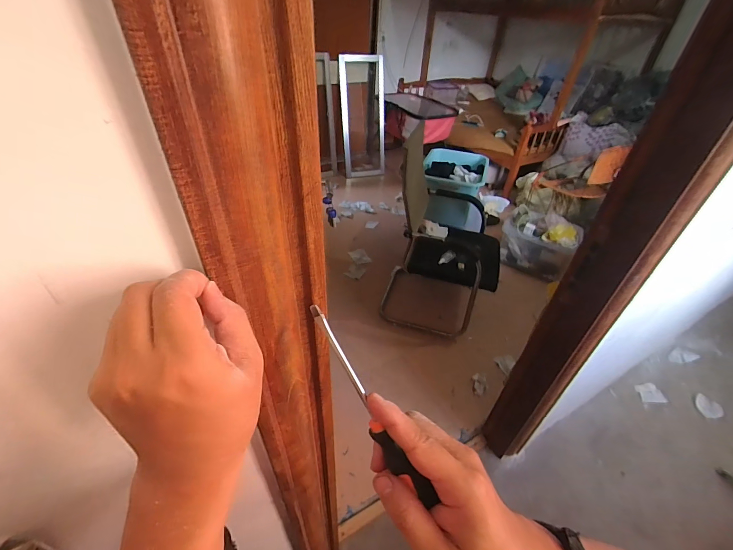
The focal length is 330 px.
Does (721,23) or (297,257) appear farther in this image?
(721,23)

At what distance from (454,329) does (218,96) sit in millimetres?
1778

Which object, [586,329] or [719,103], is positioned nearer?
[719,103]

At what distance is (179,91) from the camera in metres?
0.156

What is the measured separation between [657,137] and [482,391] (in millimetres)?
1205

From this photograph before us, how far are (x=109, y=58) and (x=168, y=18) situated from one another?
3.3 centimetres

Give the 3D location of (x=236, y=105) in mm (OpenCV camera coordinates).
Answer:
(-68, -90, 177)

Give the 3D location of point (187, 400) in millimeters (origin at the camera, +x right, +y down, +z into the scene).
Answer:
(-88, 62, 166)

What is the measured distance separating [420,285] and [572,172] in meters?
1.425

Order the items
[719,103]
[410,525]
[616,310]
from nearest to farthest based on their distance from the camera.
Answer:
1. [410,525]
2. [719,103]
3. [616,310]

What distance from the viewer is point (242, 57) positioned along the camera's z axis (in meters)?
0.170

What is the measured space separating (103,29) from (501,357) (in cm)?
175.5

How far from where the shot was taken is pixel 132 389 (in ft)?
0.520

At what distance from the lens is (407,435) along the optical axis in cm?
22.1

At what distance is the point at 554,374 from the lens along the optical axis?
102.0cm

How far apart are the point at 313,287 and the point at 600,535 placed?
4.964 ft

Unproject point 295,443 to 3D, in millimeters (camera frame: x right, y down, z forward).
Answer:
(-88, 209, 417)

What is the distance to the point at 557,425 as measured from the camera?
136.4 cm

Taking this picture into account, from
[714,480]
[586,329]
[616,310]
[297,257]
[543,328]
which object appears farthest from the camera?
[714,480]

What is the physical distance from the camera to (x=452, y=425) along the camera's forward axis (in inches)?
58.59

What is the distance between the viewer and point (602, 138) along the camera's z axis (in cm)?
226.4

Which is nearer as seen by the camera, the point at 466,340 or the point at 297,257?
the point at 297,257

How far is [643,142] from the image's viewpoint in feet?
2.202
